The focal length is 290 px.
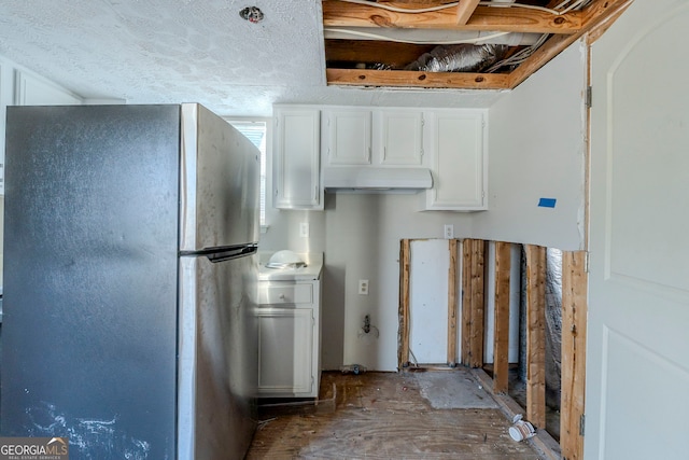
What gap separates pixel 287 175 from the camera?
2.06 metres

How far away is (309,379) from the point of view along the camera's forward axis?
6.14 ft

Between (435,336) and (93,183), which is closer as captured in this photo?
(93,183)

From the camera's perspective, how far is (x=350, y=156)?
2.08m

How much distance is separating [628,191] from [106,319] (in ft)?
6.27

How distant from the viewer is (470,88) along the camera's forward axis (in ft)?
5.97

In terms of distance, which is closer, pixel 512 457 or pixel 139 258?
pixel 139 258

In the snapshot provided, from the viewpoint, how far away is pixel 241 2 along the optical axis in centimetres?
115

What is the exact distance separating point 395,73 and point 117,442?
2.20 metres

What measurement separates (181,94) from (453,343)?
282 centimetres

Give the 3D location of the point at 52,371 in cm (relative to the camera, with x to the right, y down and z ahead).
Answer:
(-104, 50, 102)

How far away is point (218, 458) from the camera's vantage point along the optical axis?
1.18 m

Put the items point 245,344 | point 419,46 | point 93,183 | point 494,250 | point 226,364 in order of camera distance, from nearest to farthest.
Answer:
point 93,183 → point 226,364 → point 245,344 → point 419,46 → point 494,250

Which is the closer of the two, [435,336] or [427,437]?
[427,437]

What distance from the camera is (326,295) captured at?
2.41 m

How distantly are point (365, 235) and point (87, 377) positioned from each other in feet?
6.01

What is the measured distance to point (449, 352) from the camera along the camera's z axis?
2.43 meters

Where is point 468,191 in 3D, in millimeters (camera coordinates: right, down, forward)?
(918, -286, 2119)

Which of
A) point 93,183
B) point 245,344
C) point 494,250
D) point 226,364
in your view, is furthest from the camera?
point 494,250

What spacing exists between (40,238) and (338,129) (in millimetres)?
1661

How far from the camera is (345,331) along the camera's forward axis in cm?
241

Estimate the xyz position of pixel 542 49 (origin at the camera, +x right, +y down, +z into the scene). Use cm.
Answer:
(104, -96, 152)

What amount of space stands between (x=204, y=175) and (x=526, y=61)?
6.01ft
